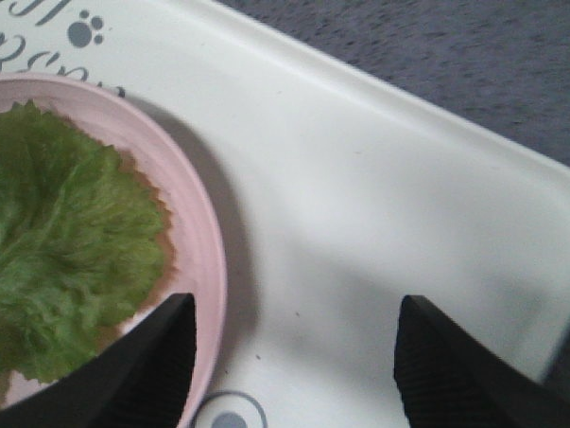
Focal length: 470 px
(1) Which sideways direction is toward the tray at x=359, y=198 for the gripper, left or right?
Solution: Right
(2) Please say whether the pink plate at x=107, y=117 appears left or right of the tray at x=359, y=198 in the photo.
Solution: Left
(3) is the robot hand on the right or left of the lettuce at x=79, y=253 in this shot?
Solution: Right
